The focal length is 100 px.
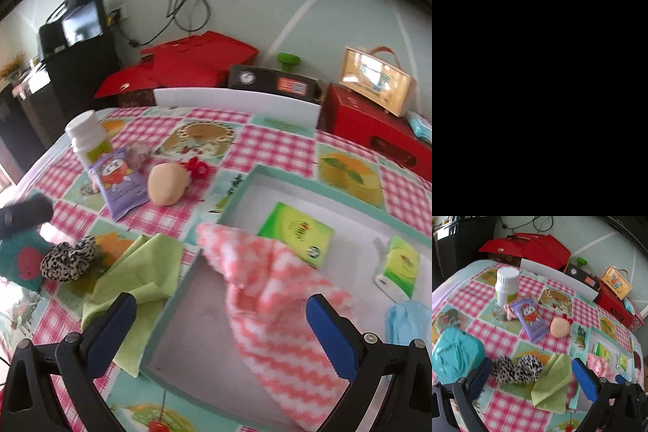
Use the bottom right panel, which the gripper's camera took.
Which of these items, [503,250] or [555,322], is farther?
[503,250]

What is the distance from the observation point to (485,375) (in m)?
0.081

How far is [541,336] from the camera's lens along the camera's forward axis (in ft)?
0.791

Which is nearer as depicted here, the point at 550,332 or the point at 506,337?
the point at 506,337

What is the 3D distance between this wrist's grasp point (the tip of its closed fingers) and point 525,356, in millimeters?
63

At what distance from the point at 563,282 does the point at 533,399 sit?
1.510ft

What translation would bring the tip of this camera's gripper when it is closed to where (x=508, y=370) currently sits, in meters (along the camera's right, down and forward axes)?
(-0.039, 0.033, 0.019)

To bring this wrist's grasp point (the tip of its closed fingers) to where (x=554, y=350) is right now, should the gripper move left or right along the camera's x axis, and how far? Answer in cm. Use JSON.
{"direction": "right", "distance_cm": 4.6}

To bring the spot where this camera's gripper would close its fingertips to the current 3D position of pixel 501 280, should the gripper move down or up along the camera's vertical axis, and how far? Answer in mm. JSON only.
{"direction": "up", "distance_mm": 135}

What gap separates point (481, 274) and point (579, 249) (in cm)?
62.6

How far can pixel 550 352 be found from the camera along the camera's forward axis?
226 mm

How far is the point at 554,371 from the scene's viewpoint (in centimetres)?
19.0

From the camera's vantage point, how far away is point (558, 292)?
0.363 meters

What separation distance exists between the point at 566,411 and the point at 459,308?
0.370 meters

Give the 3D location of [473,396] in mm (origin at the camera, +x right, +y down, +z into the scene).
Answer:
(-50, 55, 51)

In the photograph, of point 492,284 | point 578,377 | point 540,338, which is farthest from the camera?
point 492,284

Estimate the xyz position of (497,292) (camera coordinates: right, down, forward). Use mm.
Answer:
(-99, -75, 217)

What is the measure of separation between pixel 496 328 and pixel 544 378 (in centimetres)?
15.2

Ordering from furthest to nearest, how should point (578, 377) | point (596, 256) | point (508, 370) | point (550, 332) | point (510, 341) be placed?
1. point (596, 256)
2. point (550, 332)
3. point (510, 341)
4. point (508, 370)
5. point (578, 377)

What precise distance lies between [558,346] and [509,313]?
143 mm

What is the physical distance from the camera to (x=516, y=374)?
0.141 meters

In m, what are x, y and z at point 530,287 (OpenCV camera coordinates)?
(-0.031, -0.128, 0.340)

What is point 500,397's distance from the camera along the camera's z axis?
0.145 metres

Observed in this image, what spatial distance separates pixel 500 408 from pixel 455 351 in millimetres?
135

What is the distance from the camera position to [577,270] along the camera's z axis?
1.298 feet

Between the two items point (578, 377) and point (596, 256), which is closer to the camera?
point (578, 377)

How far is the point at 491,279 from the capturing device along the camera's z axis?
311 millimetres
